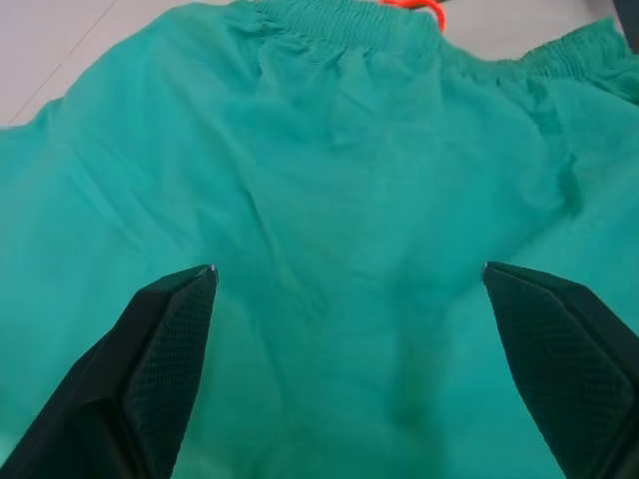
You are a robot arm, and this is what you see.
- the spot at x=211, y=60 depth estimate: 18.6 cm
- the spot at x=163, y=49 camera range: 18.4 cm
- the spot at x=387, y=426 distance to camera: 11.5 cm
- shallower of the spot at x=571, y=67 and the spot at x=207, y=179: The spot at x=207, y=179
- depth to the spot at x=371, y=179: 16.0 cm
- range the spot at x=387, y=426 to the spot at x=457, y=160: 10.8 cm
- measured distance the spot at x=207, y=179 to the spot at x=163, y=49: 7.6 cm
- the spot at x=457, y=160 depth value: 16.5 cm
